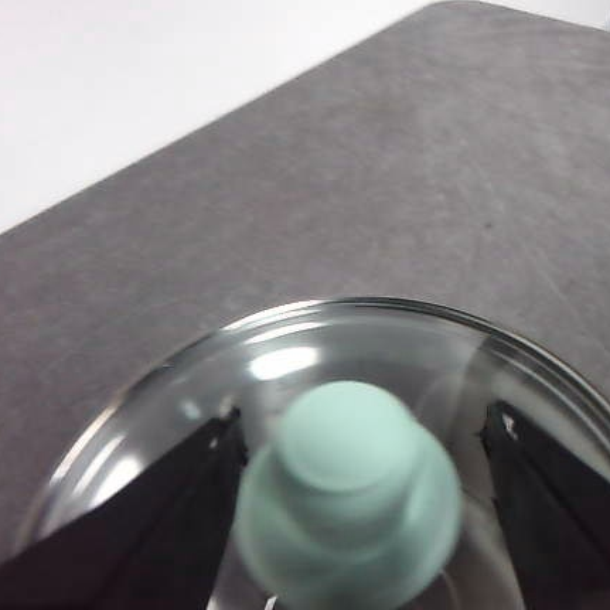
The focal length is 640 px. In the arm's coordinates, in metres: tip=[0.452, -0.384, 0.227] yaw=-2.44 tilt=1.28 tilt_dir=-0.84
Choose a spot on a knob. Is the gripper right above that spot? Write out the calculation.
Knob: at (348, 498)
Spot straight below the gripper: (366, 409)
Offset right in the picture: about -0.004 m
Offset up in the picture: about -0.017 m
Picture right, in the arm's axes = (cos(yaw), sin(yaw)) = (cos(-2.44), sin(-2.44)) = (-0.764, -0.645)
Picture up, in the arm's axes = (-sin(yaw), cos(yaw)) = (0.645, -0.764)
Move = offset right * picture right + offset up * picture up = -0.004 * (-0.764, -0.645) + (-0.017) * (0.645, -0.764) = (-0.008, 0.016) m
Goal = tip + move = (0.452, -0.384) + (-0.008, 0.016) = (0.444, -0.368) m
Length of the move = sqrt((-0.008)^2 + 0.016^2) = 0.018 m
Lined up (within 0.02 m)? 0.018 < 0.02, so yes
